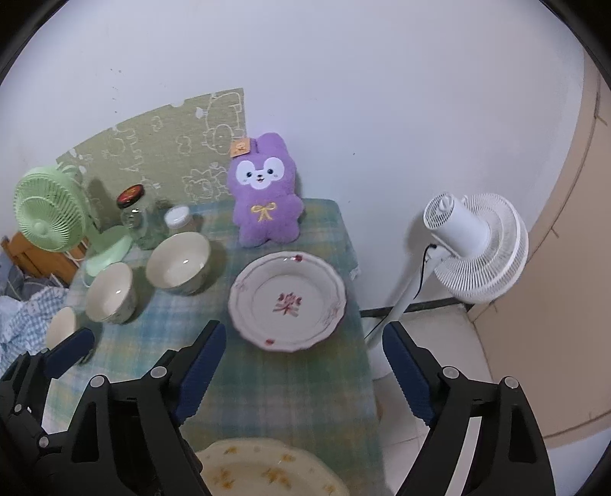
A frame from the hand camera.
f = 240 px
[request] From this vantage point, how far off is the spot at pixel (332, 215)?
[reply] 50.9 cm
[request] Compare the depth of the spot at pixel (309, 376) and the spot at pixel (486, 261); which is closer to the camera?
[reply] The spot at pixel (309, 376)
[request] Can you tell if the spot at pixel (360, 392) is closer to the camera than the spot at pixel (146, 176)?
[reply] Yep
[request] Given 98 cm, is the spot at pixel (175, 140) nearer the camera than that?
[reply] Yep
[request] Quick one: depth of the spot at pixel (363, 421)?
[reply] 24.6 cm
